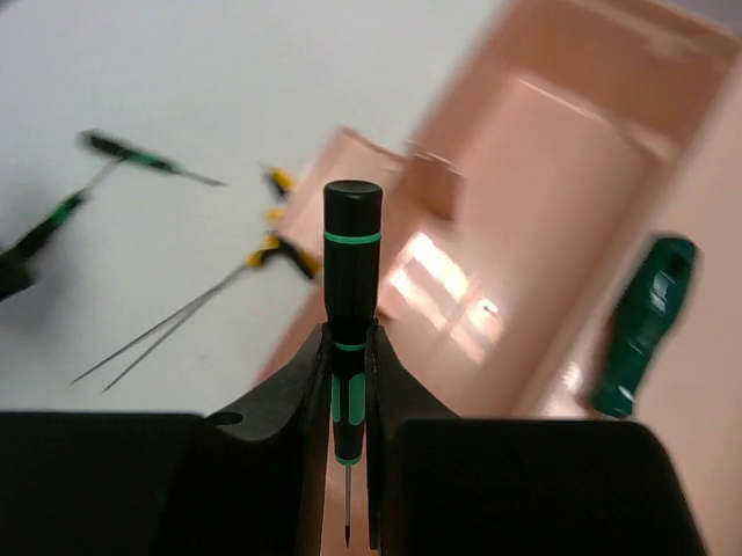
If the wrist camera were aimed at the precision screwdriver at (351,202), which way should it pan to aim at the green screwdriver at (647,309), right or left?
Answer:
Right.
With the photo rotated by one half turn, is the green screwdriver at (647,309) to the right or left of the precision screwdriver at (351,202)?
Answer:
Left.
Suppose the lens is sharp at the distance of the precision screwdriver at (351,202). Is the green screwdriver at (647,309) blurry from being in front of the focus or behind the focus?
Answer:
Behind the focus.
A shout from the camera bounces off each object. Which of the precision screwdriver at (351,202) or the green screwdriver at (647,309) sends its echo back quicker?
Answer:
The precision screwdriver.
